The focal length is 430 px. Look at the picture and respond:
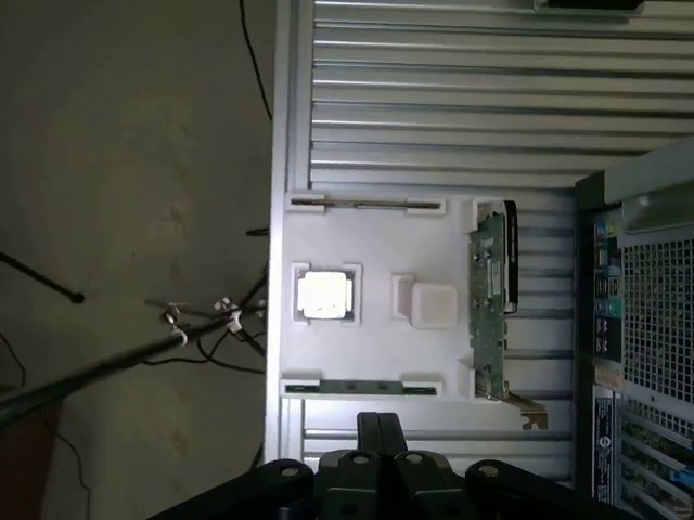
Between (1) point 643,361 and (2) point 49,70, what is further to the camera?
(2) point 49,70

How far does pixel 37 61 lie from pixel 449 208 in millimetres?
1491

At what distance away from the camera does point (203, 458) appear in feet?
4.056

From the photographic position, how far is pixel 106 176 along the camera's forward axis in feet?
4.205

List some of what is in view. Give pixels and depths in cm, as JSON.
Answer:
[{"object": "ribbed tabletop", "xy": [433, 99], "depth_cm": 41.9}, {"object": "processor", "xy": [324, 294], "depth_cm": 39.1}, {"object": "white tray", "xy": [373, 243], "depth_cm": 40.6}, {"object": "ram", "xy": [364, 203], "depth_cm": 38.4}]

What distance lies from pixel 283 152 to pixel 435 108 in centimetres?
15.5

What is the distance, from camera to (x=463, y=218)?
0.396 m

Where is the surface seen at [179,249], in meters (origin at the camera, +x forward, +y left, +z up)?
(1.265, 0.496, 0.046)

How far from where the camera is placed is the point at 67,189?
128.1cm

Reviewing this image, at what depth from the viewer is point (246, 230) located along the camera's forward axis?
49.55 inches

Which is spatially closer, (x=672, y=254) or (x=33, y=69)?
(x=672, y=254)

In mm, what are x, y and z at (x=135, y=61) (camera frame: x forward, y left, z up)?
(1296, 648, 626)

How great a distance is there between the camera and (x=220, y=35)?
129.3 cm

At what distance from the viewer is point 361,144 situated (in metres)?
0.420

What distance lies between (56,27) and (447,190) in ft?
4.868

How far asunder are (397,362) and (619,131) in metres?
0.317

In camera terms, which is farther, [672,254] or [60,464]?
[60,464]

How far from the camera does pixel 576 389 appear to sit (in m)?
0.400
